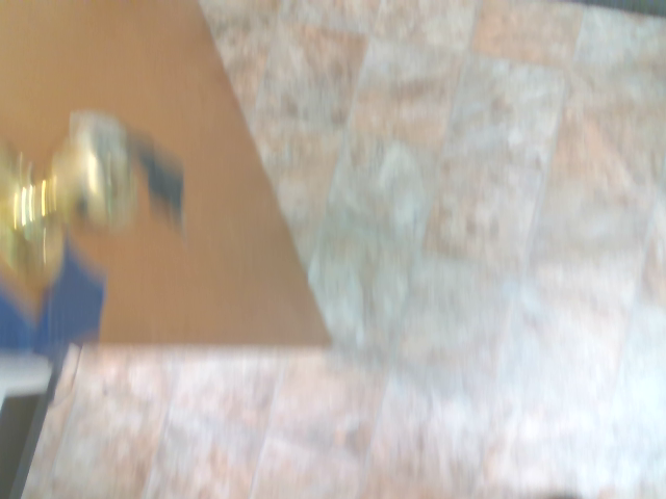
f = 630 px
camera to point column 425, row 240 distance pls
Round it. Answer: approx. 1.3 metres
What's the 3D distance point column 305, row 77 to point column 425, row 240? Round it. Answer: approx. 0.4 metres
What is the direct line distance between point column 514, row 234 and point column 415, row 392? Round it. Answer: approx. 0.4 metres
Tell me if point column 305, row 77 is nearer to the camera than 3.1 metres. Write 1 for yes and 0 for no. Answer: 1
depth from camera for point column 514, row 234
Round it. Answer: approx. 1.2 metres
How far is point column 611, row 256 away from point column 269, row 116? Round it. Answer: approx. 0.7 metres
the camera and point column 494, row 155 less than 0.93 metres apart? Write 1 for yes and 0 for no. Answer: 0
More than 0.9 metres between the camera and point column 415, row 392? Write 1 for yes and 0 for no. Answer: 1
